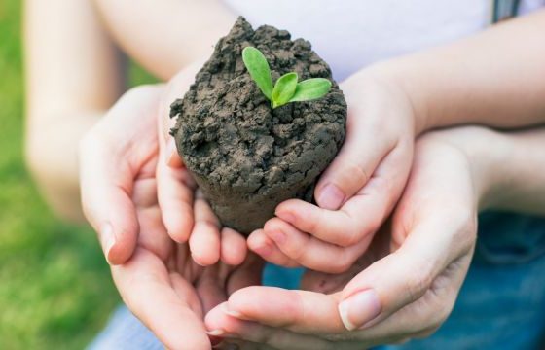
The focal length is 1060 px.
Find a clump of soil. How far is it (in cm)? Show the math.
Position in the image: (256, 131)
Opposite edges: (242, 232), (272, 28)
Size in pixels = √((272 - 242)² + (232 - 28)²) = 206 px
Actual size ≈ 8.1 cm
Depth = focal length × actual size / size in pixels = 1060 × 8.1 / 206 = 41.7 cm
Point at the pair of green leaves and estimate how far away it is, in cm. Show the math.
Position in the image: (283, 83)
Opposite edges: (242, 59), (319, 97)
Size in pixels = √((319 - 242)² + (97 - 59)²) = 86 px
Actual size ≈ 3.3 cm
Depth = focal length × actual size / size in pixels = 1060 × 3.3 / 86 = 40.7 cm
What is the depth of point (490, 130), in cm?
48.5
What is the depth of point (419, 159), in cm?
45.1
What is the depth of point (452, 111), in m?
0.473
